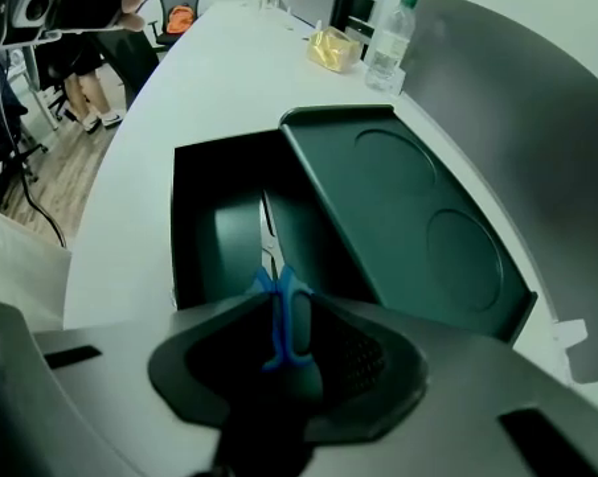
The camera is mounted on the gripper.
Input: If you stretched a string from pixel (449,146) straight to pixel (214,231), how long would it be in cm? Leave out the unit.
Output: 43.3
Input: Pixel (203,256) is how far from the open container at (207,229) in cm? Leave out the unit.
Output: 2.8
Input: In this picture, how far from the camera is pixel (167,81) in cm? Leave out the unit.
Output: 28.4
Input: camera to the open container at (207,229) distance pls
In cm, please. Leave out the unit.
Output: 18.1
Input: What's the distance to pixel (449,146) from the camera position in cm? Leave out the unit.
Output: 30.8
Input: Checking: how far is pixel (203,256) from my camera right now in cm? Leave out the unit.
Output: 17.1
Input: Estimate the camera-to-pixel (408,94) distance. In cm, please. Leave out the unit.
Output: 36.1
